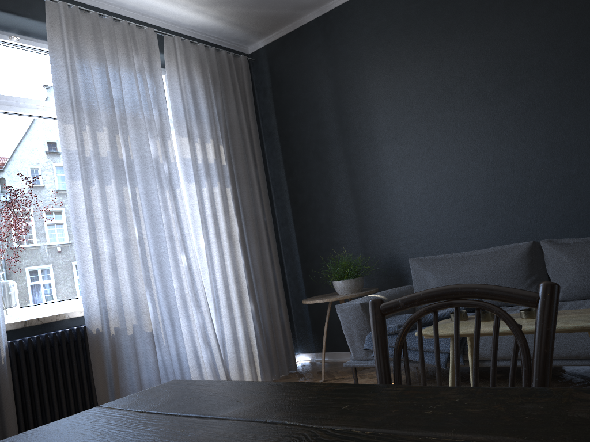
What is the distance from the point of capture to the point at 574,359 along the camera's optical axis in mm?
2449

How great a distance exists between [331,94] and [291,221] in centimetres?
118

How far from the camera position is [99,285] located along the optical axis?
3.08 metres

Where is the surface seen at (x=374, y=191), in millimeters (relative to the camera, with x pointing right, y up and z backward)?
(640, 306, -4127)

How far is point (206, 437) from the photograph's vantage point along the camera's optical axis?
570mm

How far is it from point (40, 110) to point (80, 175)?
0.65 metres

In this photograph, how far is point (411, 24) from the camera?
3852 millimetres

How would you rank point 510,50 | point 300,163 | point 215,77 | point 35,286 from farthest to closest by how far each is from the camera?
point 300,163 → point 215,77 → point 510,50 → point 35,286

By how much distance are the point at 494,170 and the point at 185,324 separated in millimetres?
2384

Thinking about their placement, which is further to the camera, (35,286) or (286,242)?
(286,242)

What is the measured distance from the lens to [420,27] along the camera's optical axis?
3808 mm

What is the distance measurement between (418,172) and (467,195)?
0.42 metres

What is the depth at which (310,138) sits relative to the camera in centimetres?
449

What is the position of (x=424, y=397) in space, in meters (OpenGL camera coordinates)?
(0.15, -0.19, -0.58)

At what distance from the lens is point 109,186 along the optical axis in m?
3.26

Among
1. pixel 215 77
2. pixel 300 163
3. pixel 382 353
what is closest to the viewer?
pixel 382 353

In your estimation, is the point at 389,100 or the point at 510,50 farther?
the point at 389,100

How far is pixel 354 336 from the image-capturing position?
10.6ft

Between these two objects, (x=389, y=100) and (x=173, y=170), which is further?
(x=389, y=100)

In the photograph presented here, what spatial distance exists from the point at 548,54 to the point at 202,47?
100 inches

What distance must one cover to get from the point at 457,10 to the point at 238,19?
177 centimetres

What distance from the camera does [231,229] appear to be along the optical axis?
402 cm

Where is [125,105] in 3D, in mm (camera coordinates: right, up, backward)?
(-1163, 848, -3501)
